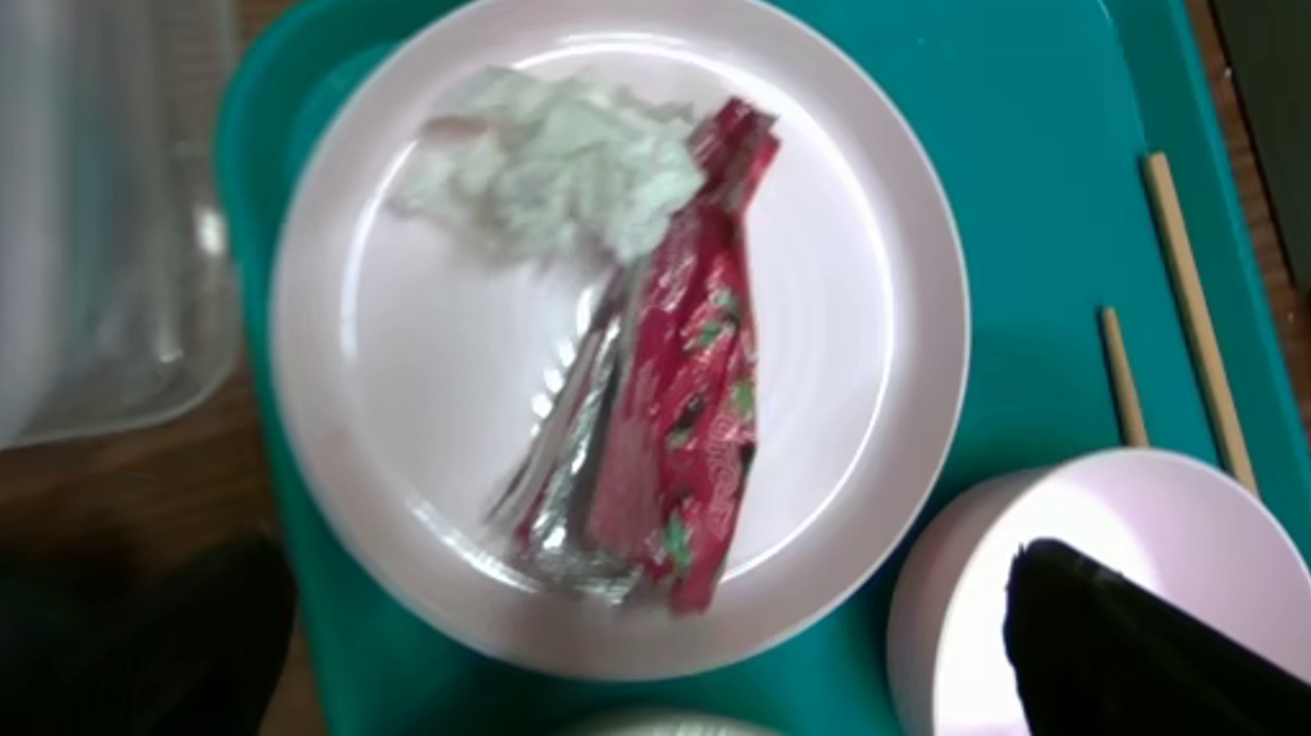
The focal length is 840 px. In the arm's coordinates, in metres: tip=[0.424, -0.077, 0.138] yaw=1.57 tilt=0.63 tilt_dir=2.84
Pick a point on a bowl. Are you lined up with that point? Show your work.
Bowl: pixel (1140, 506)
Spot straight below the gripper: (548, 473)
Gap right in the picture ≈ 0.170 m
Gap up in the picture ≈ -0.011 m
Picture right, in the arm's axes = (cos(yaw), sin(yaw)) = (cos(1.57), sin(1.57)) = (0.001, 1.000)
Picture up, in the arm's axes = (-sin(yaw), cos(yaw)) = (-1.000, 0.001)
Move = gap right × picture right + gap up × picture up = 0.170 × (0.001, 1.000) + (-0.011) × (-1.000, 0.001) = (0.011, 0.170) m
Target = tip + move = (0.424, -0.077) + (0.011, 0.170) = (0.435, 0.093) m
Length of the move = √(0.011² + 0.170²) = 0.170 m
Lined up (within 0.02 m)? 0.170 ≥ 0.02, so no
